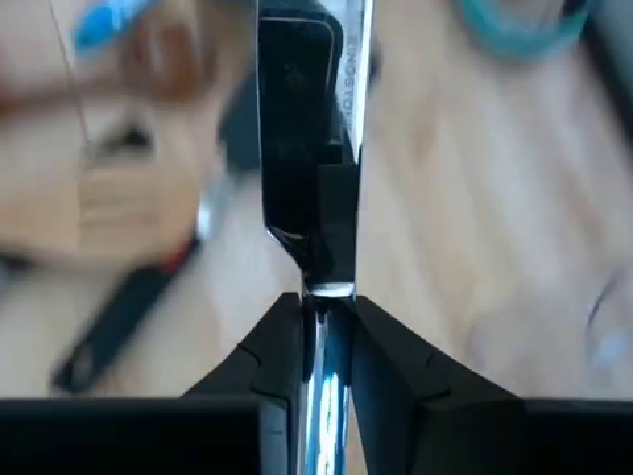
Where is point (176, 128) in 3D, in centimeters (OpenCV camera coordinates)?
(-9.7, -7.5, 28.8)

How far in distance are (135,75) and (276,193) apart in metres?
0.237

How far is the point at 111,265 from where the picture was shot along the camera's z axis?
0.780 feet

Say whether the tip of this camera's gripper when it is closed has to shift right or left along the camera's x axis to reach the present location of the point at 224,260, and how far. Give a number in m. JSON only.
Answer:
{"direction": "left", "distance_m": 0.063}

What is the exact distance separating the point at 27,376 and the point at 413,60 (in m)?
0.362

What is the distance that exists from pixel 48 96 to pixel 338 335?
27.0 cm

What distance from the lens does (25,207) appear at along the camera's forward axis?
22.6 cm

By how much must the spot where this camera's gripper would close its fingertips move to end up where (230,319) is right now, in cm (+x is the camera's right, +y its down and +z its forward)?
(-5.8, 3.4, 16.2)

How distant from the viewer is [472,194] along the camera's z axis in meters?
0.354

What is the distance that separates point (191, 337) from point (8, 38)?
0.751 feet

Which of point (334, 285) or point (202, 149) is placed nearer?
point (334, 285)

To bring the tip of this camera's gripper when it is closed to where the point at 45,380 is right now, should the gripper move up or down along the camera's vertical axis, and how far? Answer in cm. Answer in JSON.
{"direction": "down", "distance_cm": 6.2}

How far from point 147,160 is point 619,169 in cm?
41.0

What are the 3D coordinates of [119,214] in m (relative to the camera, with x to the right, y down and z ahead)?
(-0.115, -0.013, 0.240)

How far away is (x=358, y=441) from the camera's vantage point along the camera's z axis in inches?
10.98

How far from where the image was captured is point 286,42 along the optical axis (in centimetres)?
8.2

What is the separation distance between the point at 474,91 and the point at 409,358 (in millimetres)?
361

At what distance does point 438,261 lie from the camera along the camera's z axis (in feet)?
1.082

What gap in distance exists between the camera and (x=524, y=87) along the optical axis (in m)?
0.399

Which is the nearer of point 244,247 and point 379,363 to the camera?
point 379,363

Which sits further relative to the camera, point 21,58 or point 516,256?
point 516,256

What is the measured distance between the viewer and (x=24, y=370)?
0.750 feet

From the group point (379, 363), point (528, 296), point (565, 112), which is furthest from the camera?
point (565, 112)

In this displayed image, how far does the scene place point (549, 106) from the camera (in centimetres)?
40.3

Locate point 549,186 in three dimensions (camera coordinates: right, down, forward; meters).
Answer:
(0.198, -0.043, 0.381)

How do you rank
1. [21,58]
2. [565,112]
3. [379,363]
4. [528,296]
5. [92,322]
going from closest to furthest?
[379,363] → [92,322] → [21,58] → [528,296] → [565,112]

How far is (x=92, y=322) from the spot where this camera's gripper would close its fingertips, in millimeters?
188
